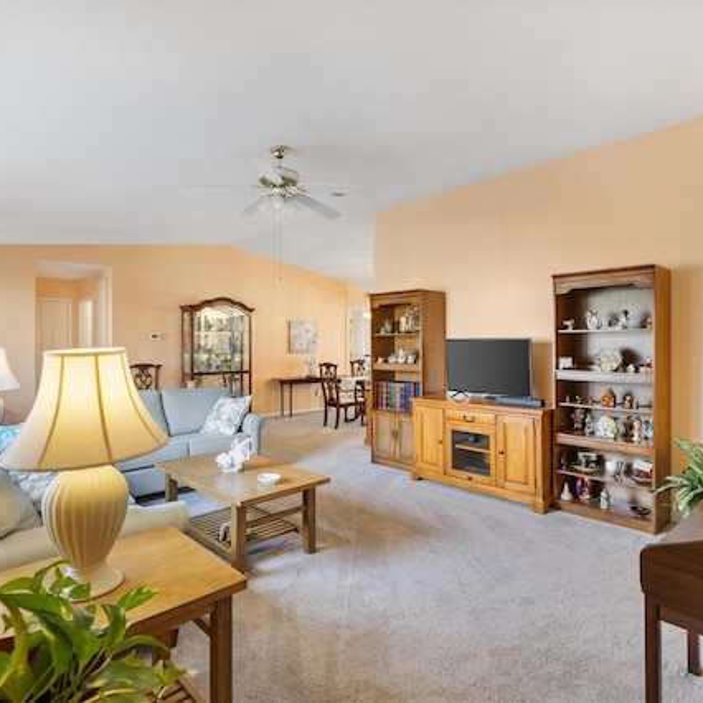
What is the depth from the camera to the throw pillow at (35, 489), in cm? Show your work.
Edges: (10, 476), (56, 476)
True span parallel to the image plane ≈ 23.6 cm
Span in pixels = 56 - 10 = 46 px
Focal length ≈ 490 px
Distance from the camera = focal length * true span / span in pixels = 490 * 23.6 / 46 = 251.4 cm
